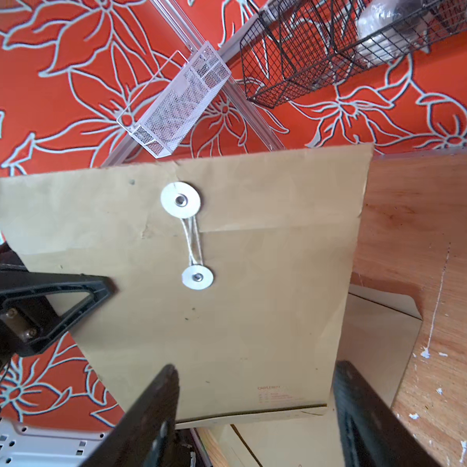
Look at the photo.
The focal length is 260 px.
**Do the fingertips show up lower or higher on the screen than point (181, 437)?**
The fingertips are higher in the image.

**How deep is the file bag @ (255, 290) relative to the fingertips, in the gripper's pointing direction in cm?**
Still 10.9 cm.

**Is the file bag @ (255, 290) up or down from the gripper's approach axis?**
Move the gripper down.

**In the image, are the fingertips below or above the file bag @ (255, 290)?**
In the image, the fingertips are below the file bag @ (255, 290).

